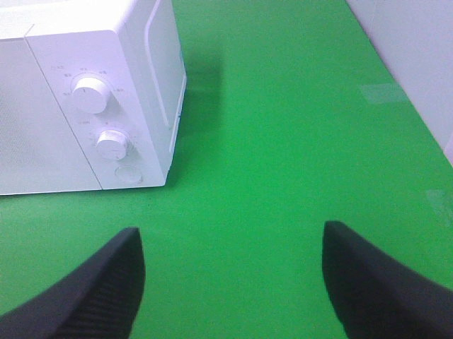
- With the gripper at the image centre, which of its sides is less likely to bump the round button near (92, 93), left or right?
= right
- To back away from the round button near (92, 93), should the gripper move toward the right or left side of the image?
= right
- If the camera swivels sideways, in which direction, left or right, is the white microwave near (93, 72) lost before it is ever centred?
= right
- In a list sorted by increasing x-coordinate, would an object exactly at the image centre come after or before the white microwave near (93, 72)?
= after
